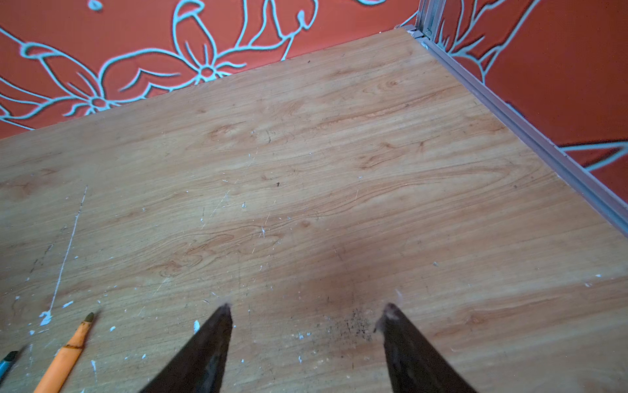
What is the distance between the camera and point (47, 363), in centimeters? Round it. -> Around 20 cm.
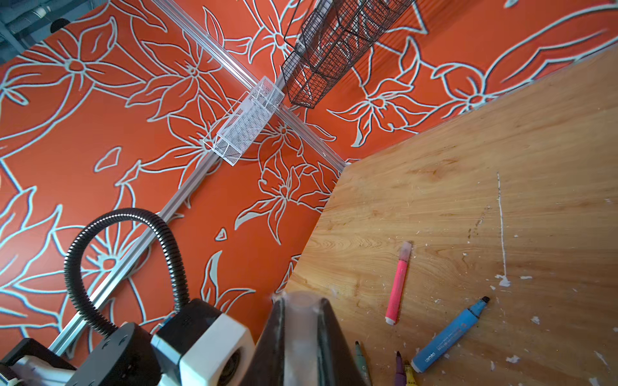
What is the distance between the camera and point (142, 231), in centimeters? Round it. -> Around 61 cm.
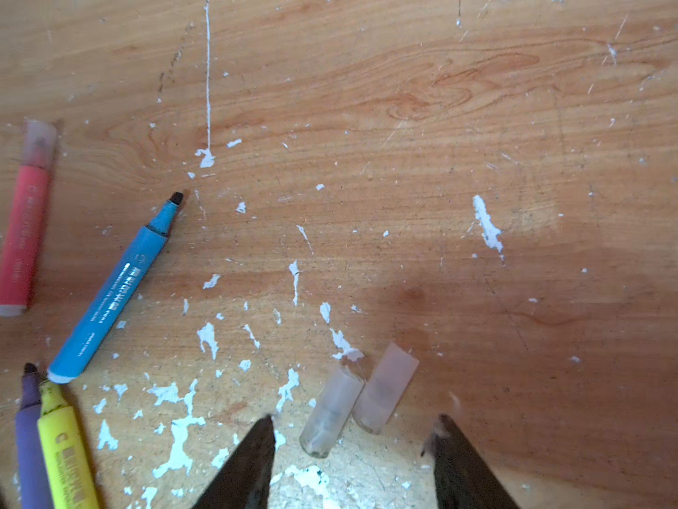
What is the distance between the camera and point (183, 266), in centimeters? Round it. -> Around 19 cm.
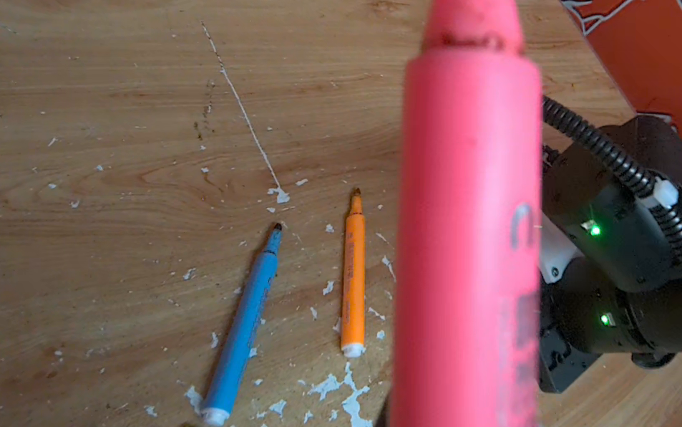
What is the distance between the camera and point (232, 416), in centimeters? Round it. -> Around 33 cm.
